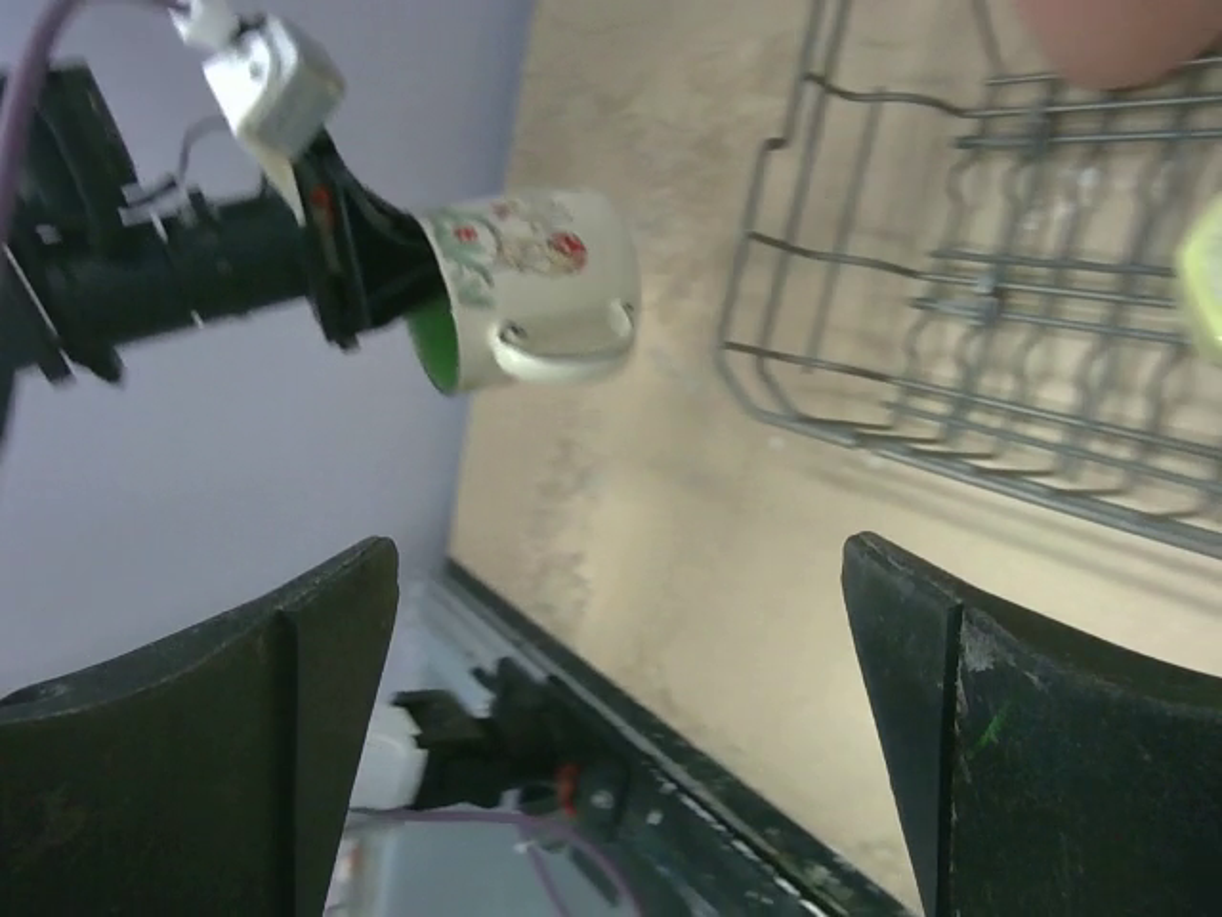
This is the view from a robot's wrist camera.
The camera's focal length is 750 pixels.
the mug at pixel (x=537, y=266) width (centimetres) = 10
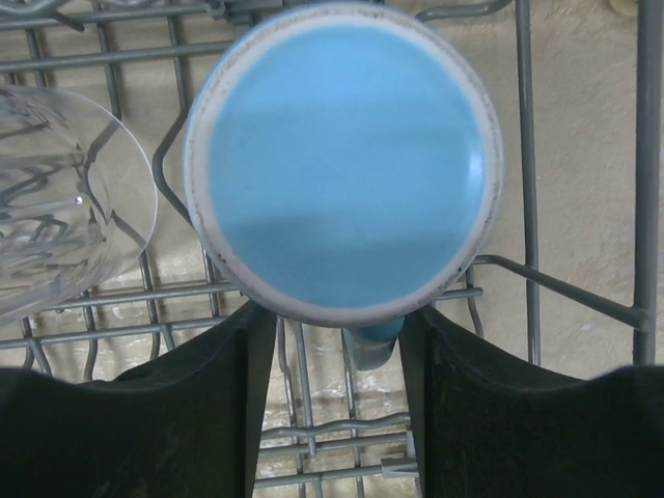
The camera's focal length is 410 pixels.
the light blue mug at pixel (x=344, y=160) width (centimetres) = 6
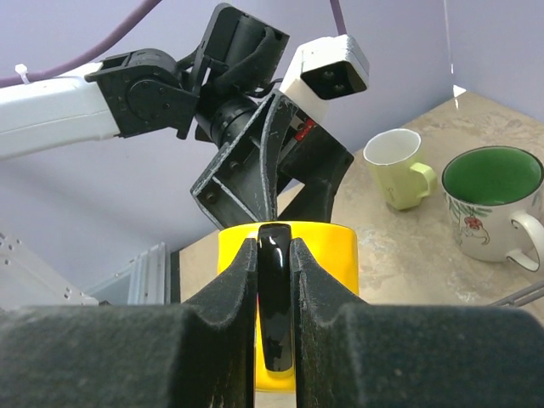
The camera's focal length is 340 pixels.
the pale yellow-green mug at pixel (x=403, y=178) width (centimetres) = 8
